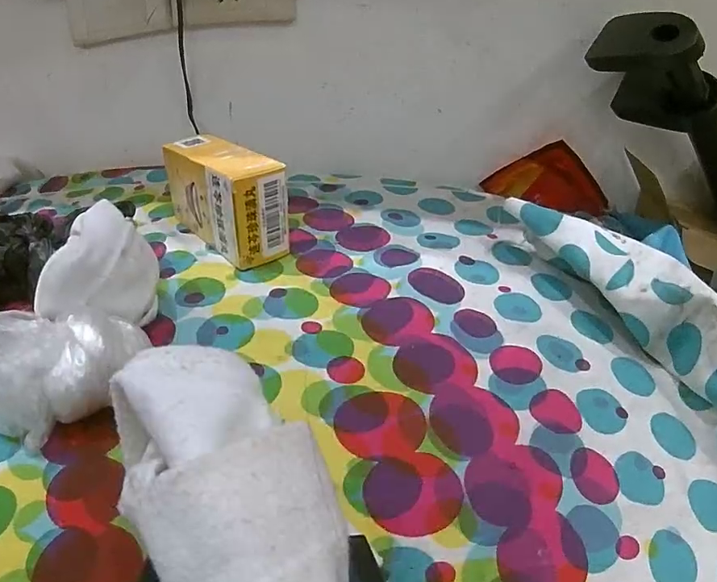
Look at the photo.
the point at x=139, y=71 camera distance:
12.9 inches
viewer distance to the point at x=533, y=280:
10.2 inches
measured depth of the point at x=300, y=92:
13.2 inches
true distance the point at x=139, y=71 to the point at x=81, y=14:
2.7 inches
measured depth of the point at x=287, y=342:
7.9 inches
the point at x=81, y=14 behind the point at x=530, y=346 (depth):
3.3 inches
